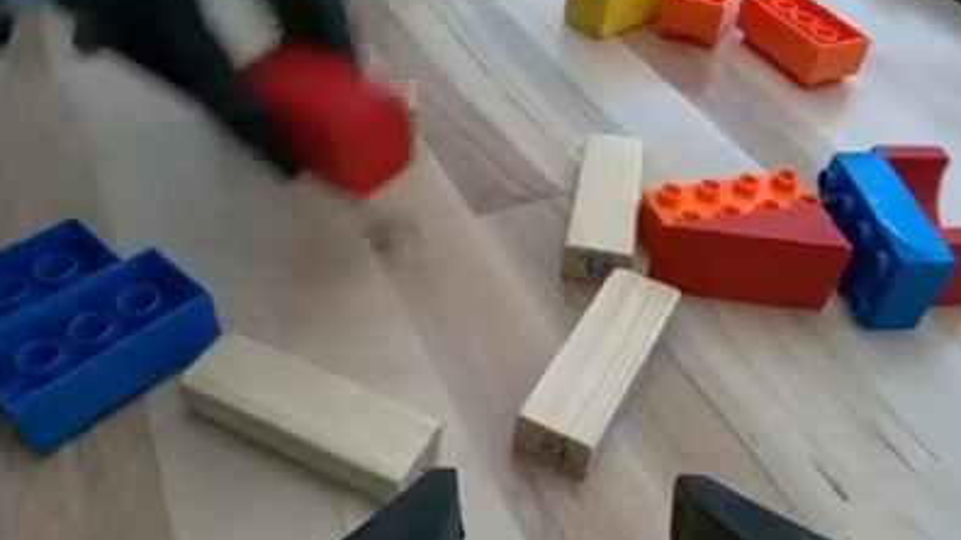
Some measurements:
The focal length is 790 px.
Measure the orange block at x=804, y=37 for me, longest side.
6.7cm
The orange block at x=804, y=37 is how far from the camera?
38.5cm
